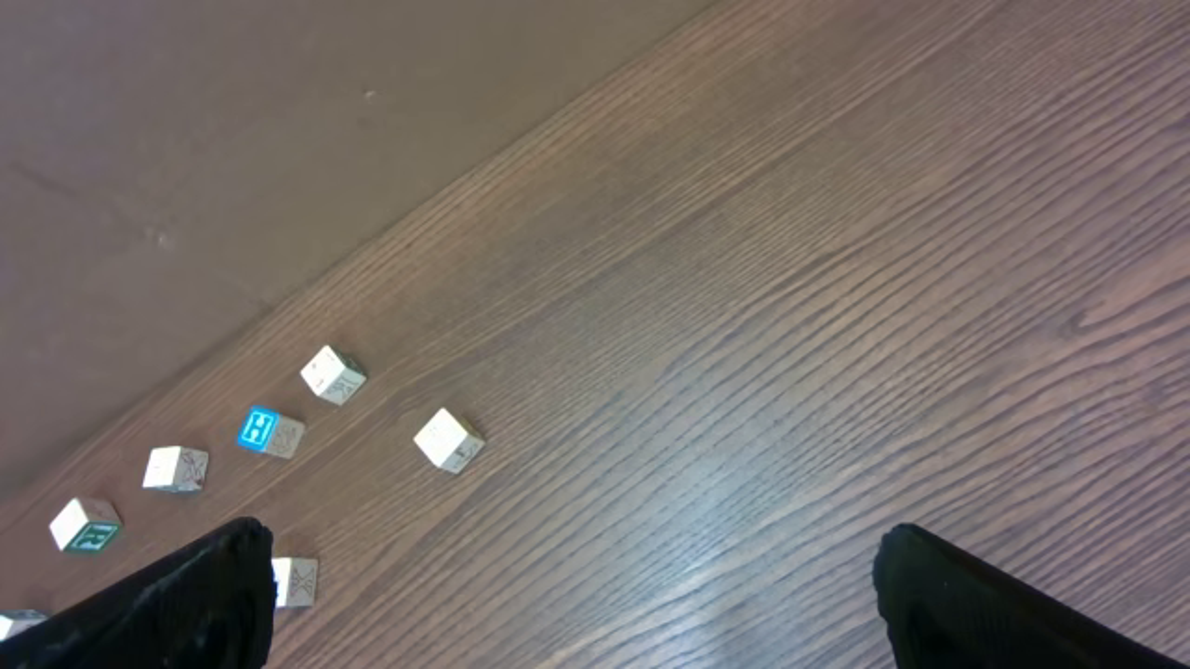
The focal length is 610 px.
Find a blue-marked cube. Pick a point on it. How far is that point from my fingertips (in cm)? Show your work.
Where the fingertips would meet: pixel (587, 552), depth ≈ 9.5 cm
Blue-marked cube: pixel (270, 430), depth ≈ 45.6 cm
Ahead = object depth - fingertip depth = 45.6 - 9.5 = 36.1 cm
Right of the fingertips ≈ -24.2 cm
Down from the fingertips ≈ 4.0 cm
Distance = √(ahead² + right² + down²) = √(36.1² + (-24.2)² + 4.0²) = 43.6 cm
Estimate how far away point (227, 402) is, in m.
0.521
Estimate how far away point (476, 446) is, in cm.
42.3
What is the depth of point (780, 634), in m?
0.330
